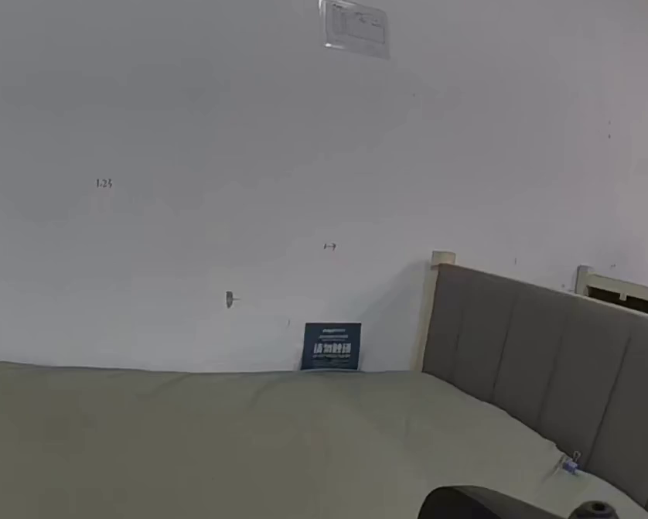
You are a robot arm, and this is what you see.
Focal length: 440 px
Input: farther from camera: the surface at (x=483, y=227) or the surface at (x=272, y=15)?
(a) the surface at (x=483, y=227)
(b) the surface at (x=272, y=15)
Output: a
Input: I'm checking: the surface at (x=381, y=52) further than 250 cm from the camera?
(a) Yes
(b) No
Output: b
Input: I'd like the distance from the camera to the surface at (x=199, y=254).
(a) 108.8 cm
(b) 153.5 cm
Output: a
Input: Camera-to-surface at (x=140, y=401) range?
(a) 49.8 cm
(b) 30.0 cm
(c) 137.2 cm
(d) 82.7 cm
Output: d
